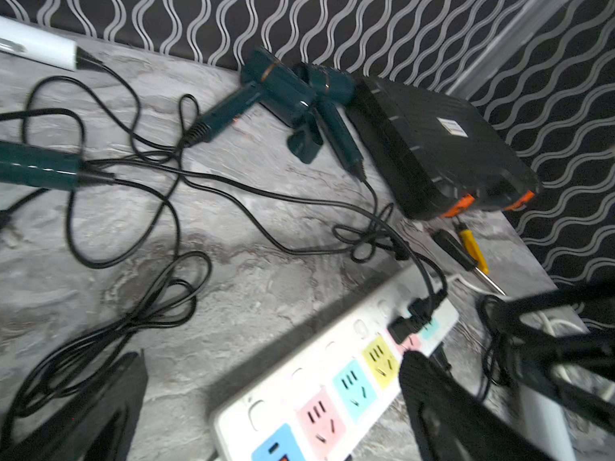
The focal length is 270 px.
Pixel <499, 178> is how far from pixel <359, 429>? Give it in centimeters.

approximately 49.1cm

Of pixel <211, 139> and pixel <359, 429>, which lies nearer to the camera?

pixel <359, 429>

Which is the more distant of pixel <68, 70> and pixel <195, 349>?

pixel <68, 70>

